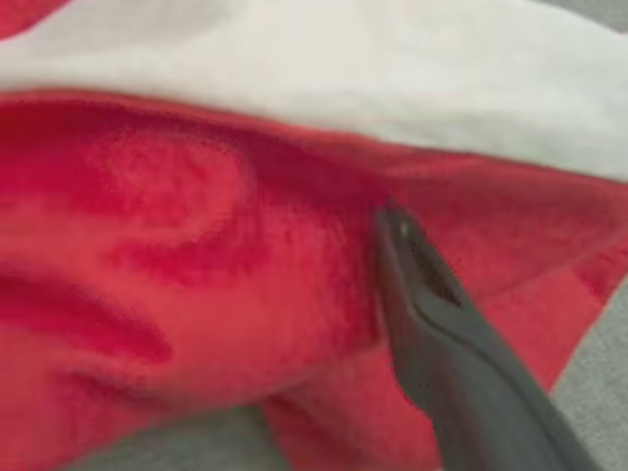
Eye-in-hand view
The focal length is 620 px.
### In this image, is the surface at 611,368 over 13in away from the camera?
No.

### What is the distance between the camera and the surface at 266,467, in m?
0.130m.

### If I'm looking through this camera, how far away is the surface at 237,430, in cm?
13.2cm.

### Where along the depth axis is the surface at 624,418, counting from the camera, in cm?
17.1cm.

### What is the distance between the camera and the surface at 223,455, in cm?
12.8cm.

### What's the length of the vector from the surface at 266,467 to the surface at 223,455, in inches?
0.4in.

